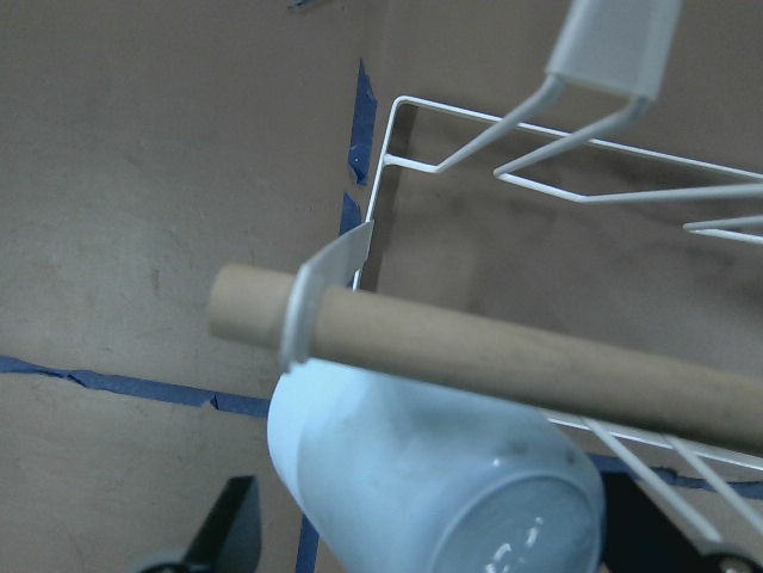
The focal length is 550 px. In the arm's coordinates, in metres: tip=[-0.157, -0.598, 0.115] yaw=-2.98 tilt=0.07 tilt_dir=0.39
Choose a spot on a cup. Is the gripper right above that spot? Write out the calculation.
Cup: pixel (417, 478)
Spot straight below the gripper: (424, 379)
Error right in the picture ≈ -0.002 m
Error up in the picture ≈ 0.020 m (as if seen from straight overhead; perspective puts the point's pixel below the landing spot)
Picture right, in the arm's axes = (cos(yaw), sin(yaw)) = (cos(-2.98), sin(-2.98)) = (-0.987, -0.161)
Picture up, in the arm's axes = (-sin(yaw), cos(yaw)) = (0.161, -0.987)
Move = error right * picture right + error up * picture up = -0.002 * (-0.987, -0.161) + 0.020 * (0.161, -0.987) = (0.005, -0.019) m
Goal = tip + move = (-0.157, -0.598) + (0.005, -0.019) = (-0.152, -0.617) m
Distance to move = sqrt(0.005^2 + (-0.019)^2) = 0.01965 m
Lined up (within 0.02 m)? 0.01965 < 0.02, so yes
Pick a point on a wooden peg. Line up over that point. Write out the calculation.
Wooden peg: pixel (537, 358)
Spot straight below the gripper: (424, 379)
Error right in the picture ≈ 0.018 m
Error up in the picture ≈ 0.055 m
Picture right, in the arm's axes = (cos(yaw), sin(yaw)) = (cos(-2.98), sin(-2.98)) = (-0.987, -0.161)
Picture up, in the arm's axes = (-sin(yaw), cos(yaw)) = (0.161, -0.987)
Move = error right * picture right + error up * picture up = 0.018 * (-0.987, -0.161) + 0.055 * (0.161, -0.987) = (-0.009, -0.057) m
Goal = tip + move = (-0.157, -0.598) + (-0.009, -0.057) = (-0.166, -0.655) m
Distance to move = sqrt((-0.009)^2 + (-0.057)^2) = 0.058 m
Lined up before the move (within 0.02 m)? 0.058 >= 0.02, so no
